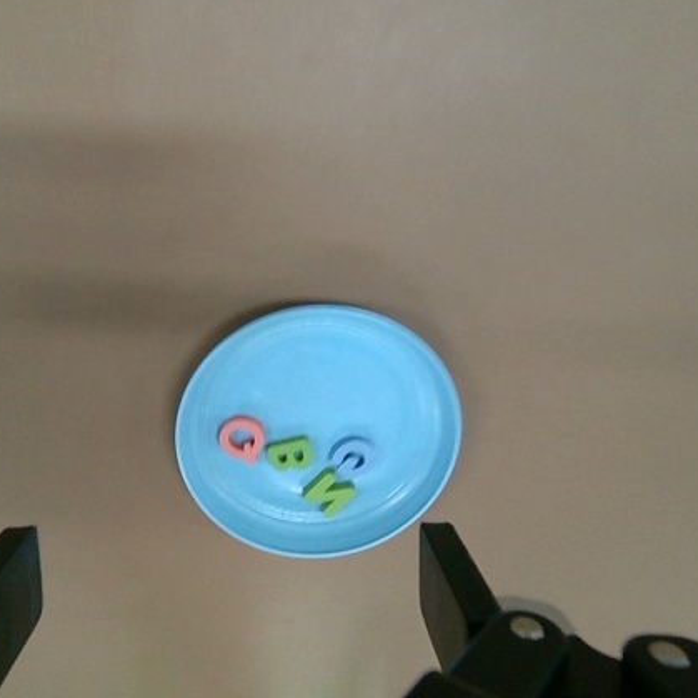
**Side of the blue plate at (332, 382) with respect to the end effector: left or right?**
Right.

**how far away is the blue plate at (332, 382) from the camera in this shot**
Roughly 455 millimeters.

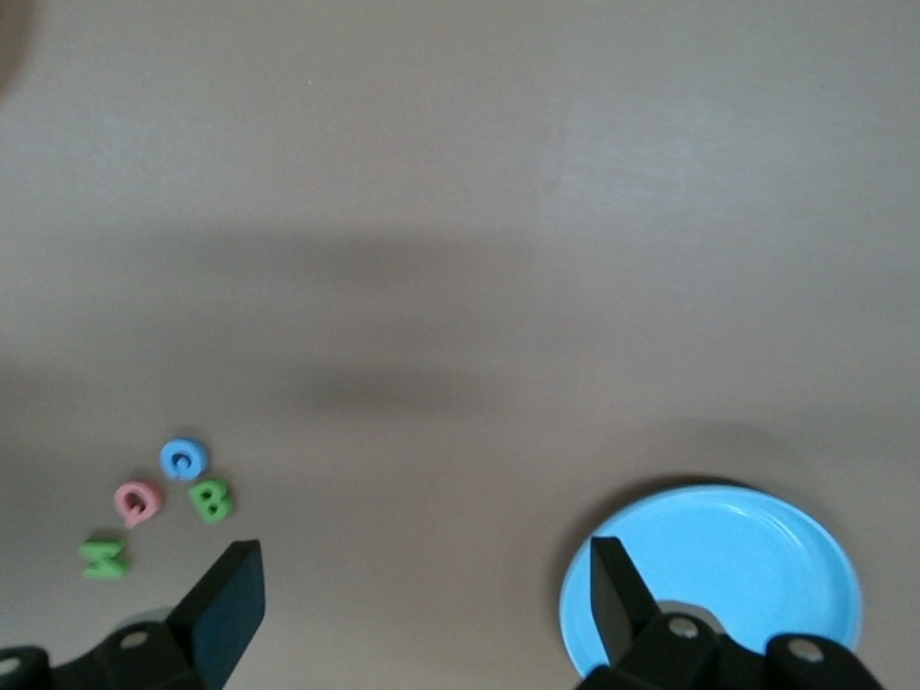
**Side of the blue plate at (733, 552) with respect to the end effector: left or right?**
Right.

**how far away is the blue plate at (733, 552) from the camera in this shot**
Roughly 391 millimeters.

